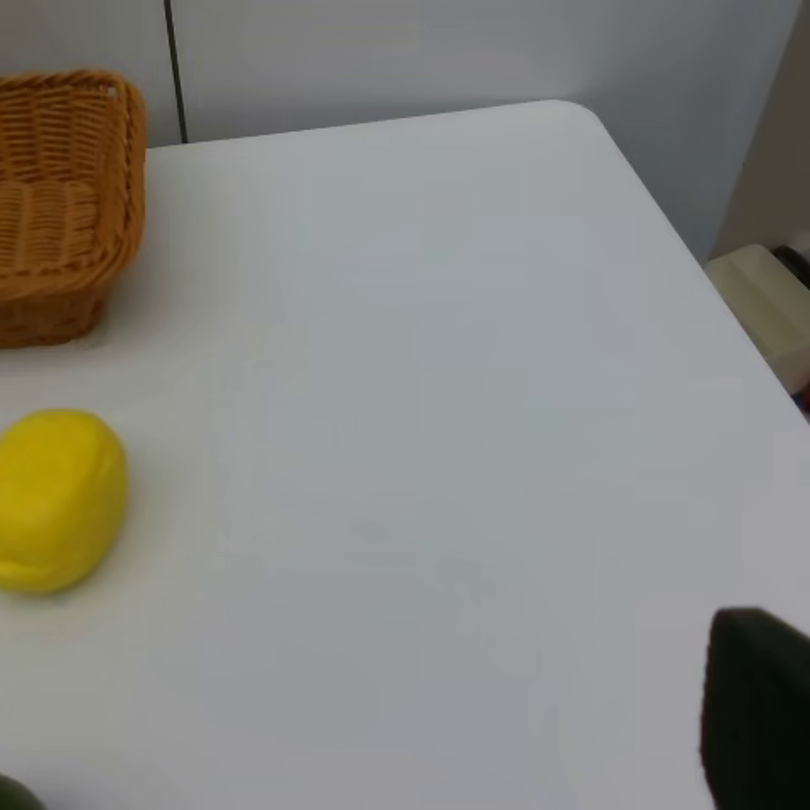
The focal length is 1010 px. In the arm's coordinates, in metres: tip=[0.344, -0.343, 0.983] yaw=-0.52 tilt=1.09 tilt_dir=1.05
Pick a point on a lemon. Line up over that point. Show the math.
Lemon: at (46, 500)
Where the gripper would land: below the picture
Offset right in the picture ≈ -0.106 m
Offset up in the picture ≈ 0.180 m
Picture right, in the arm's axes = (cos(yaw), sin(yaw)) = (cos(-0.52), sin(-0.52)) = (0.868, -0.497)
Picture up, in the arm's axes = (-sin(yaw), cos(yaw)) = (0.497, 0.868)
Move = offset right × picture right + offset up × picture up = -0.106 × (0.868, -0.497) + 0.180 × (0.497, 0.868) = (-0.003, 0.209) m
New position = tip + move = (0.344, -0.343) + (-0.003, 0.209) = (0.341, -0.134) m
Distance to move = √((-0.003)² + 0.209²) = 0.209 m
Lined up already (within 0.02 m)? 0.209 ≥ 0.02, so no
